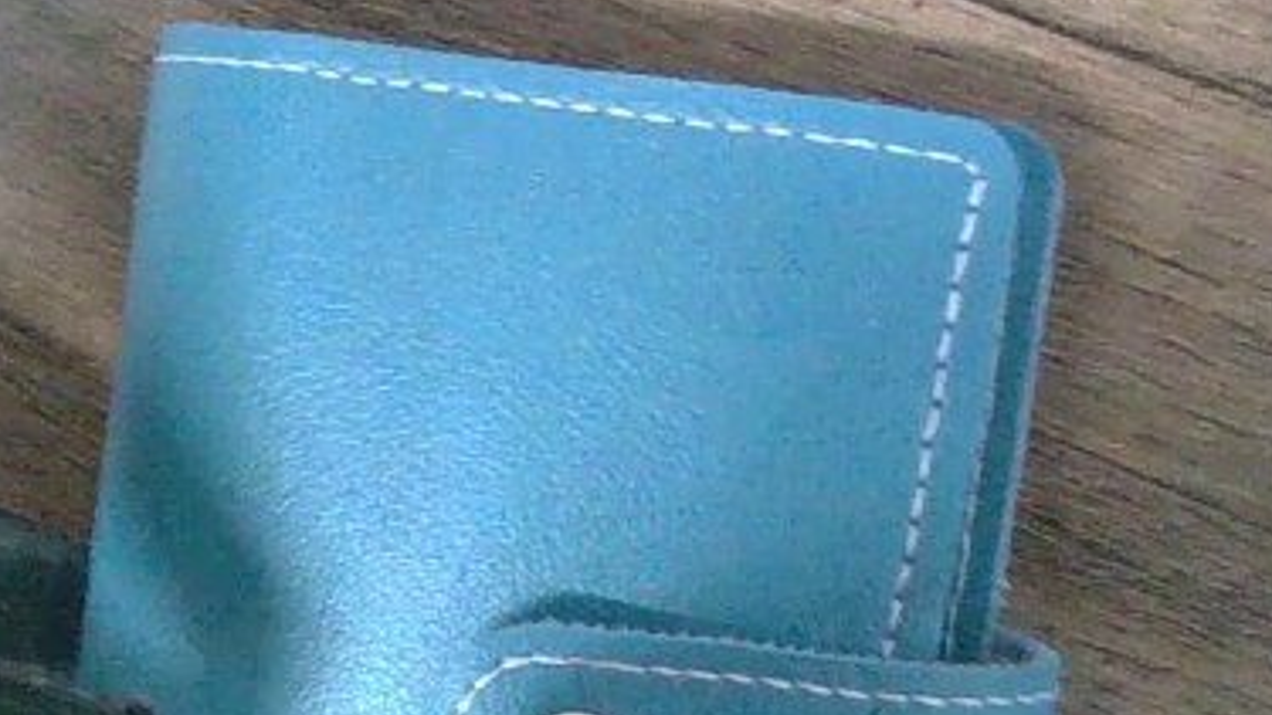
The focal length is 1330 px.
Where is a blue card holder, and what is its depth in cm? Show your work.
Location: (547, 391)
Edge pixels: (92, 592), (1053, 701)
Span in pixels = sqrt((1053 - 92)**2 + (701 - 592)**2) = 967 px
Actual span ~ 7.9 cm
Distance = focal length * actual span / span in pixels = 1330 * 7.9 / 967 = 10.9 cm
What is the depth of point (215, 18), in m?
0.13
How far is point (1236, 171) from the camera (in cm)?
10.6
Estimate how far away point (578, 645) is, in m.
0.10
